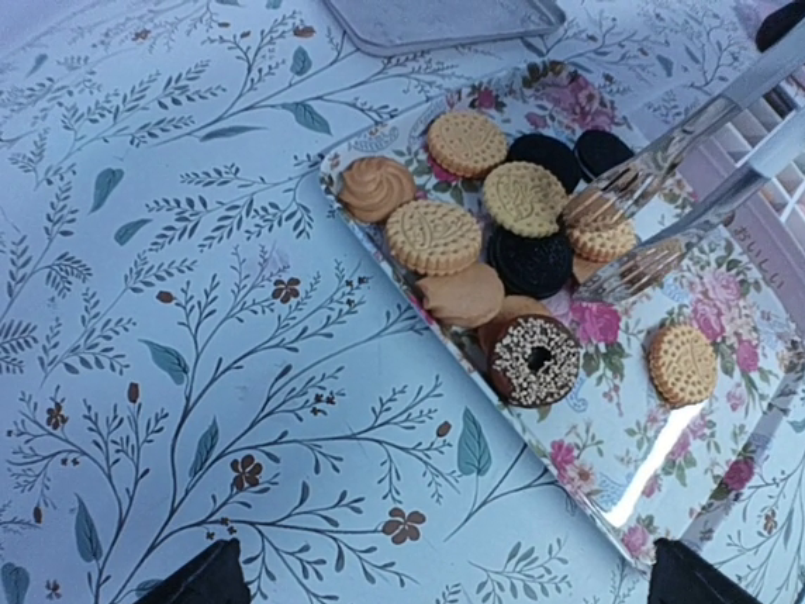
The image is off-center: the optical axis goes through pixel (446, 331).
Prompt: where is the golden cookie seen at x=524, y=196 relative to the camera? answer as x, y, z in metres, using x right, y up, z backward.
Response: (0.042, 0.072, -0.247)

